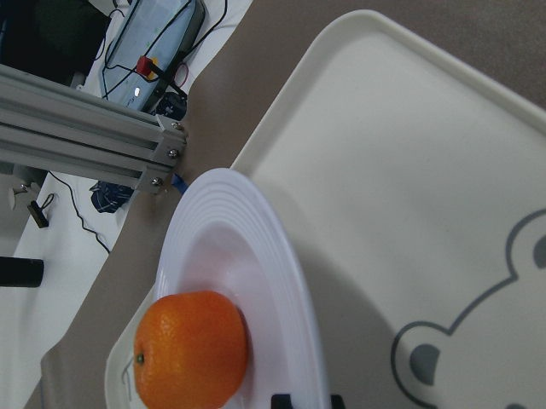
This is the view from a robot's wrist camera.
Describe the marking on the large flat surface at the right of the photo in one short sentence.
It has a grey line drawing of part of a cartoon animal's face with rounded ears.
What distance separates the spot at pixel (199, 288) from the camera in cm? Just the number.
25.3
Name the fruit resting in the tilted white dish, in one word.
Orange
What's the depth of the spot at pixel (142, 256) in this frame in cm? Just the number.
38.2
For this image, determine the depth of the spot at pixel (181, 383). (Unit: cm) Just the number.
19.1
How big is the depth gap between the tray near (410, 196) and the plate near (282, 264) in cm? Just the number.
4.4
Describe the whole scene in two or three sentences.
A tilted white dish holding an orange fruit is over a pale tray with a cartoon drawing, on a brown surface. A silver metal beam with corner brackets extends in from the left. Cables and electronic equipment are on a white surface in the background.
